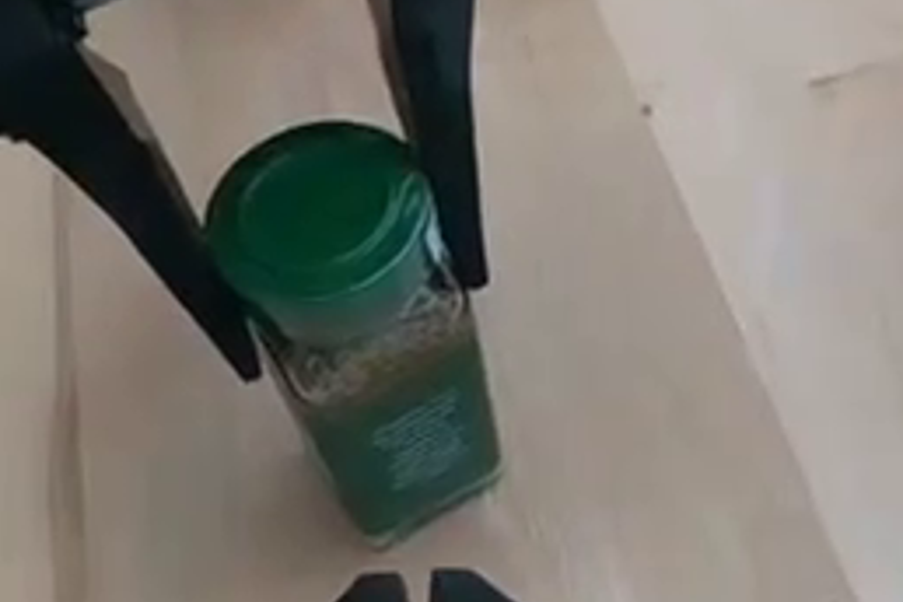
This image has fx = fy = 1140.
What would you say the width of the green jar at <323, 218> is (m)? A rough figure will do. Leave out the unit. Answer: 0.04
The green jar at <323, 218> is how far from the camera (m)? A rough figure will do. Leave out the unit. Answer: 0.21
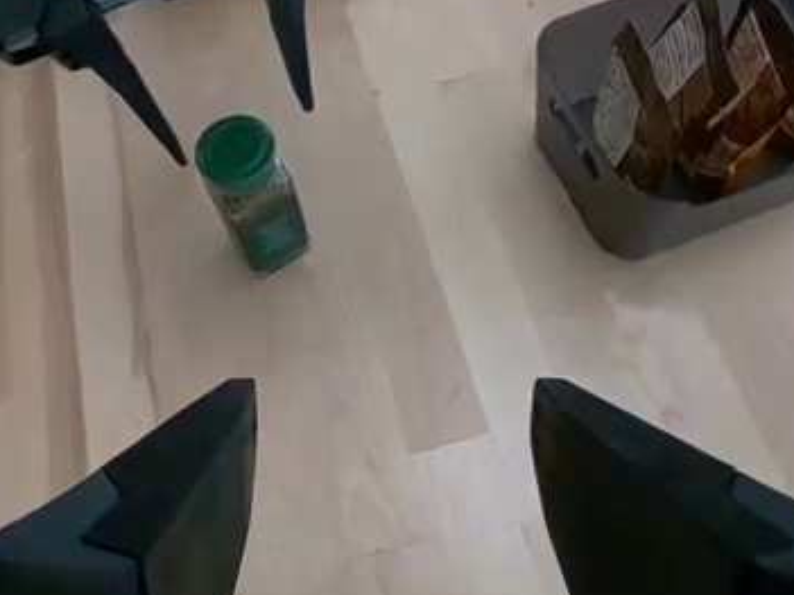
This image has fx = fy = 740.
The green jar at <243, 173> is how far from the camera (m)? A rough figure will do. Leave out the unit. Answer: 0.39
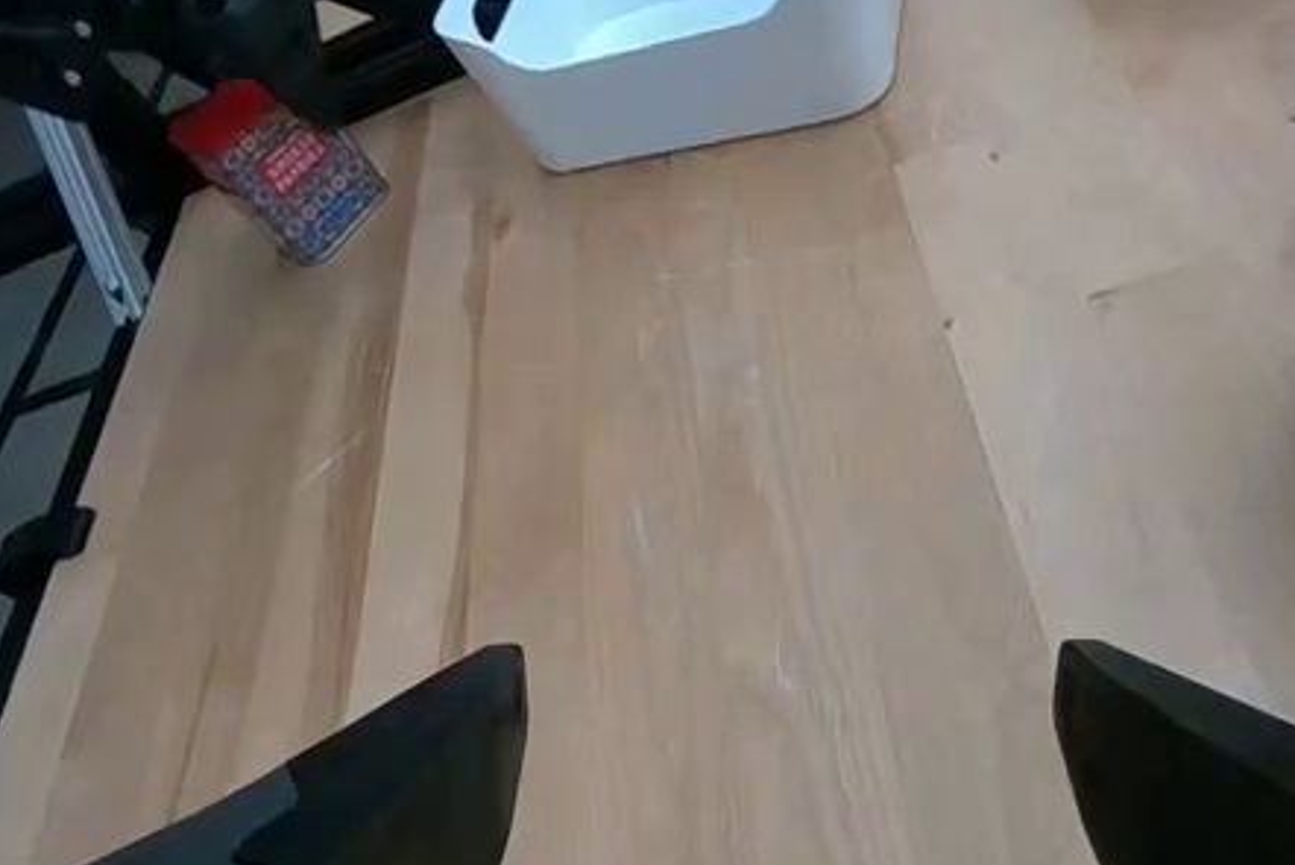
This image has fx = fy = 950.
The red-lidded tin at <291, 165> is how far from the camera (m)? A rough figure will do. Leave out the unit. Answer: 0.47
